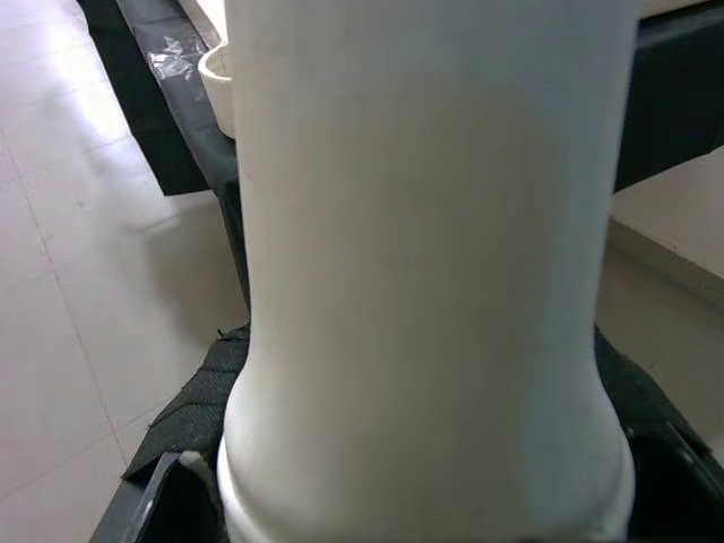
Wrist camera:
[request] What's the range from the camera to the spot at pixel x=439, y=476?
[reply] Maybe 56 millimetres.
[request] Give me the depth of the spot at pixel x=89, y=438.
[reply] That's 867 millimetres.
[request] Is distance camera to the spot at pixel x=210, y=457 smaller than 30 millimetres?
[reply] Nope
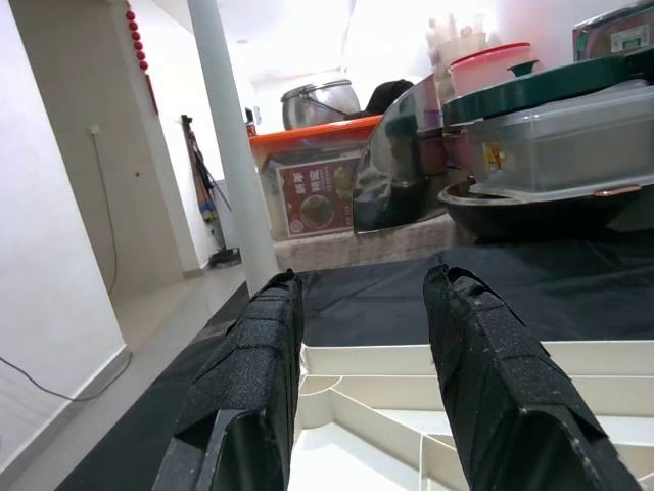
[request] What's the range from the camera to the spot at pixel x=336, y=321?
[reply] Maybe 576 millimetres.
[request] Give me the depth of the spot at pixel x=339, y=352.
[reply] That's 432 millimetres.
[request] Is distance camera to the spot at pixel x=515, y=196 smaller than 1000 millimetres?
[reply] Yep
